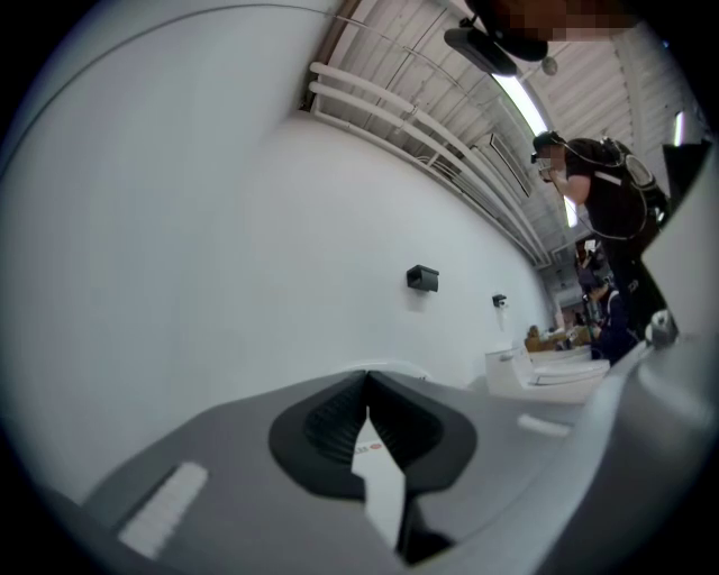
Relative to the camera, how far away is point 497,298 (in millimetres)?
1437

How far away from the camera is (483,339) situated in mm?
1156

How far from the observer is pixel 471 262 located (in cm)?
142.4

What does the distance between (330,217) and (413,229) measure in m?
0.618

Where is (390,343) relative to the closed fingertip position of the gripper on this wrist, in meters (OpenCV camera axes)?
(0.130, 0.213, 0.661)

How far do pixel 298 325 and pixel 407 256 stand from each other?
2.439 ft

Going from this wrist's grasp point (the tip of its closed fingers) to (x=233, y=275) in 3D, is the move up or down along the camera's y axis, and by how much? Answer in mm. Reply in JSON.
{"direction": "up", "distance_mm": 96}

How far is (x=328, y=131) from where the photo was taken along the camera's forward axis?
1.155 meters

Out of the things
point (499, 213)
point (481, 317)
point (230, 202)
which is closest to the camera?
point (230, 202)

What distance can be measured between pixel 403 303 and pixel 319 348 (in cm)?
49.2

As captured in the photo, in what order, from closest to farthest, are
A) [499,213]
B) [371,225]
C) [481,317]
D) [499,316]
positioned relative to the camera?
[371,225] < [481,317] < [499,316] < [499,213]

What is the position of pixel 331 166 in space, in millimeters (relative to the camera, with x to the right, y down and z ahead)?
(-200, -821, 1006)

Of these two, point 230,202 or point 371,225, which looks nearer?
point 230,202

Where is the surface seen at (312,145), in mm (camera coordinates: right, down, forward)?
(-355, -1042, 1007)

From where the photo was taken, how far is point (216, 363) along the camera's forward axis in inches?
17.54

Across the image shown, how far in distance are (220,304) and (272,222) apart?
420 mm

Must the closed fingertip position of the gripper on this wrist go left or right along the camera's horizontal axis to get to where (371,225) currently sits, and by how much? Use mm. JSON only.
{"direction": "right", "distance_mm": 52}

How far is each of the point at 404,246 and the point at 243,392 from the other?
109.4 centimetres

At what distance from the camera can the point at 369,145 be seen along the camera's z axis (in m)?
1.347

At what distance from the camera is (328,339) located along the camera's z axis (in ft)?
2.142

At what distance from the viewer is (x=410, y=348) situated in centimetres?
81.5

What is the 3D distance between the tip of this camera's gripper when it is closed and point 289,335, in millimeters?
571

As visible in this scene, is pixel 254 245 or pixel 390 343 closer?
pixel 254 245

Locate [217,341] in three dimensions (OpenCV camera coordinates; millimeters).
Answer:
(-499, 192, 468)

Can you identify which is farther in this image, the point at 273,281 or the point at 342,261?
the point at 342,261

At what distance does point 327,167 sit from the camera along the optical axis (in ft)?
3.231

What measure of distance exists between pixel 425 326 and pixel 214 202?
125.1cm
